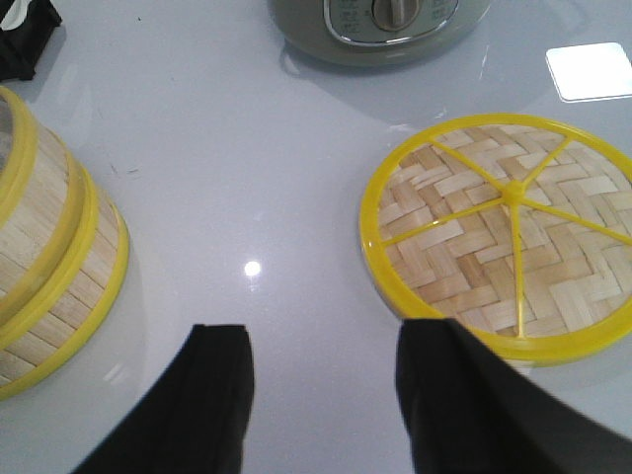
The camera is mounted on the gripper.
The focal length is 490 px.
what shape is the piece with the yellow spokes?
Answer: it's round, like a flat disc.
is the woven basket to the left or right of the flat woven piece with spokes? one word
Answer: left
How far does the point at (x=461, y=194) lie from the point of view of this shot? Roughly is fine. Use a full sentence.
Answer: By my estimate, the point at (x=461, y=194) is 37 centimeters from the camera.
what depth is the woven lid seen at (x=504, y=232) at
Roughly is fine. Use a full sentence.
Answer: Looking through the camera, the woven lid seen at (x=504, y=232) is about 34 centimeters away.
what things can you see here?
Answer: there's a woven basket, a woven lid with yellow trim, a grey appliance with a knob and a white square on a grey surface.
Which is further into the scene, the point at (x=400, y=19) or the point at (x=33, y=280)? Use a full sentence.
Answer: Comparing the point at (x=400, y=19) with the point at (x=33, y=280), the object at greater depth is the point at (x=400, y=19).
